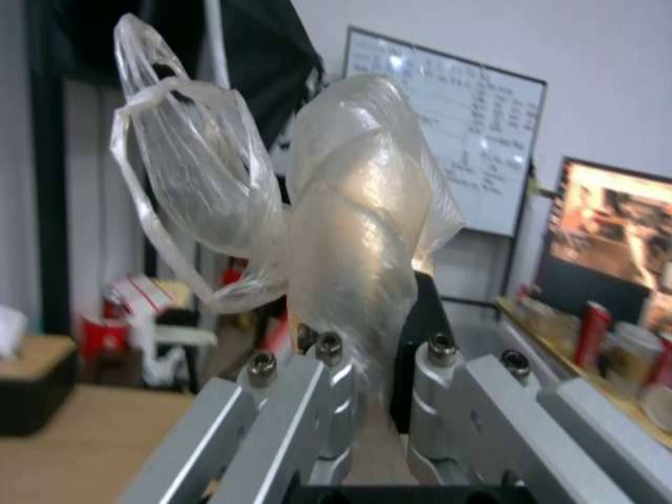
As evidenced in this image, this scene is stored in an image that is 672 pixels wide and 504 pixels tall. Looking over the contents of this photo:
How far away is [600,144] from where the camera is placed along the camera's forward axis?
254.1cm

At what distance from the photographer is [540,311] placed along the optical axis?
111.4cm

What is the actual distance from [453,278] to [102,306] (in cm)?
239.3

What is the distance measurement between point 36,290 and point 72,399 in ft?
0.764

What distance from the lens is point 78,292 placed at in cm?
82.6

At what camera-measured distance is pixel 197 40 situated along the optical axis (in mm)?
1024

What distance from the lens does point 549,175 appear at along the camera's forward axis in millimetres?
2542

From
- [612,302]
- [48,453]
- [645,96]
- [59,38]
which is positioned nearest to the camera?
[48,453]

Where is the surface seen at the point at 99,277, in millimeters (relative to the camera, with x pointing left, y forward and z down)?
(647, 916, 48)

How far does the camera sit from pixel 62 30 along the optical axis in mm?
631

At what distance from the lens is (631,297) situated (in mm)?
962

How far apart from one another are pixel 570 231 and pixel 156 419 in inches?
45.62

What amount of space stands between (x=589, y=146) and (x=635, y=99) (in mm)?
413

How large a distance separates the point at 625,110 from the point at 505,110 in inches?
39.25

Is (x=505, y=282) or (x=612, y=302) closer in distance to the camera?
(x=612, y=302)

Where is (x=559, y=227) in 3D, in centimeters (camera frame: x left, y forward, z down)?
(-69.3, 105.5, -6.2)

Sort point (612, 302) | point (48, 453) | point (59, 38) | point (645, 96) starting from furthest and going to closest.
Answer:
1. point (645, 96)
2. point (612, 302)
3. point (59, 38)
4. point (48, 453)

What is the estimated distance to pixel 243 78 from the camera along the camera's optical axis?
3.427 feet

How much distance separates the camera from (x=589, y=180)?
3.346 ft

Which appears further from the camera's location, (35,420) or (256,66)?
(256,66)

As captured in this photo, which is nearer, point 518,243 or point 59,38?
point 59,38

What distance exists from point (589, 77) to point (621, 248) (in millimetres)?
2018

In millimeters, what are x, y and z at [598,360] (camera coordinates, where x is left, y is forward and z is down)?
(-767, 993, 236)
